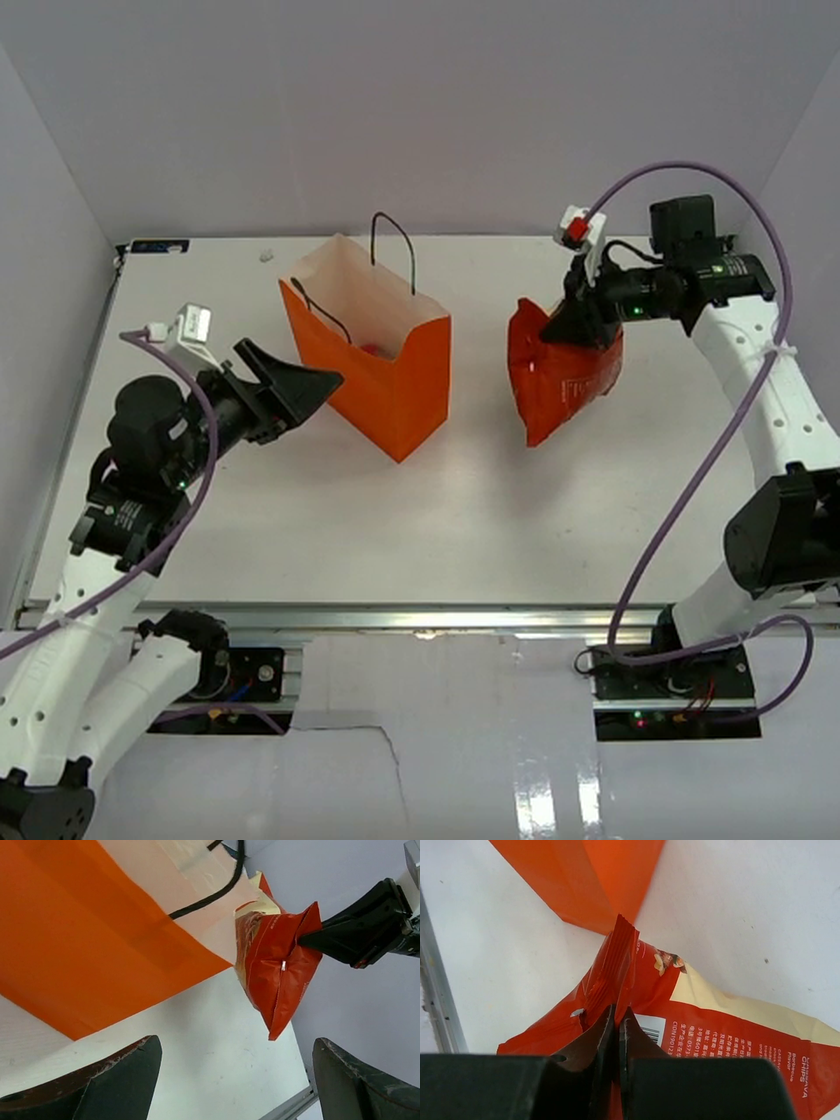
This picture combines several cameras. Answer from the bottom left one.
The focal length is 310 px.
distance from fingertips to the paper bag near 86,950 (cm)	16.6
